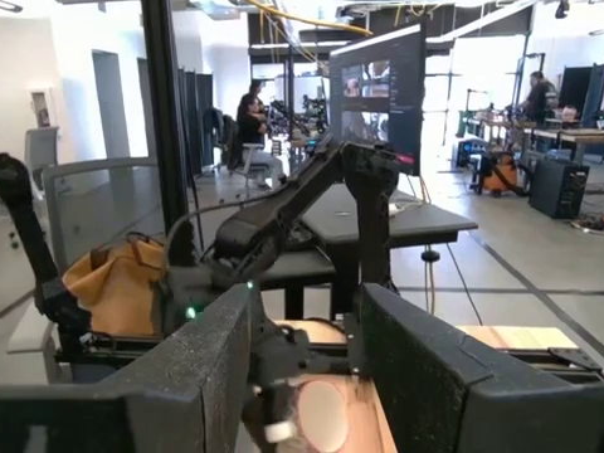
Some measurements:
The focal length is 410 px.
The surface at (225, 347) appears at a camera distance of 0.2 ft.
The surface at (292, 222) appears at a camera distance of 1.7 ft.
The surface at (261, 139) appears at a camera distance of 15.5 ft.
The surface at (578, 27) appears at a camera distance of 16.7 ft.
The surface at (345, 327) appears at a camera distance of 2.9 ft.
The surface at (475, 126) appears at a camera distance of 18.2 ft.
